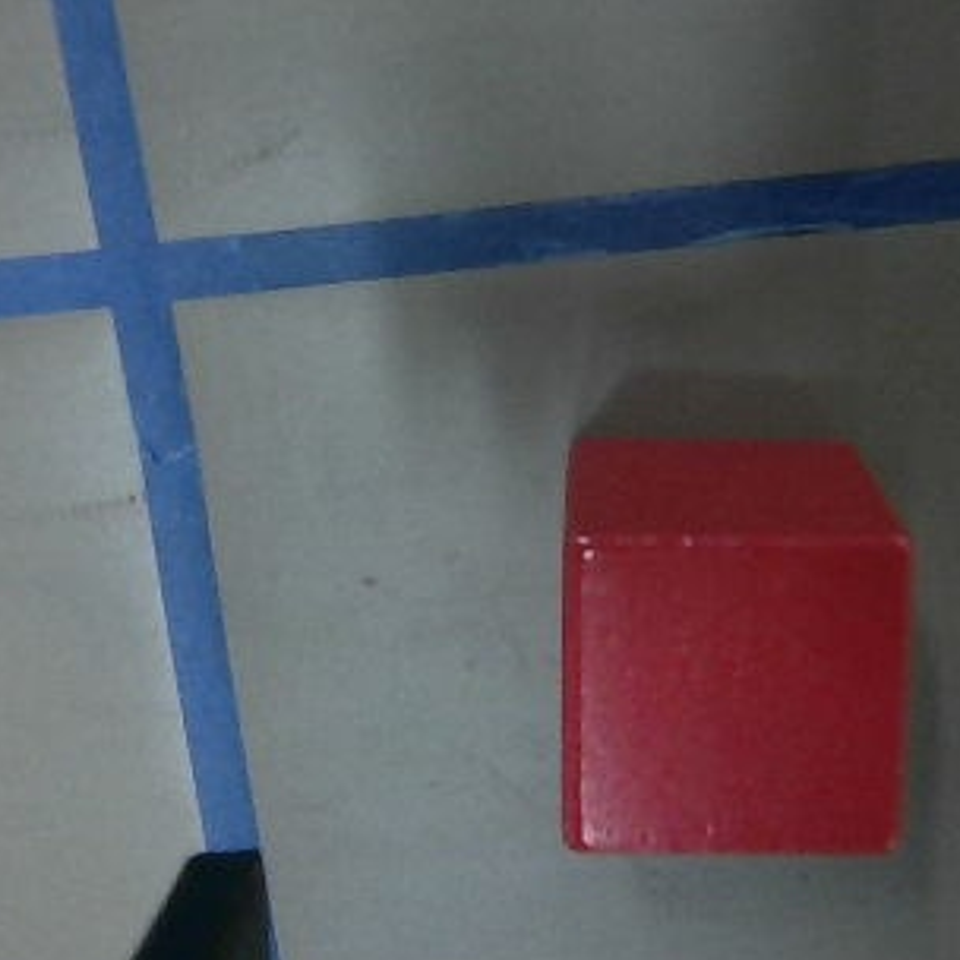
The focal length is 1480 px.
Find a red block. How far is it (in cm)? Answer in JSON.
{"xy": [740, 573], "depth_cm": 19.6}
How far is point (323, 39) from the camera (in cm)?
23.1
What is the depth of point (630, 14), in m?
0.231
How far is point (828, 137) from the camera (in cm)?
23.6
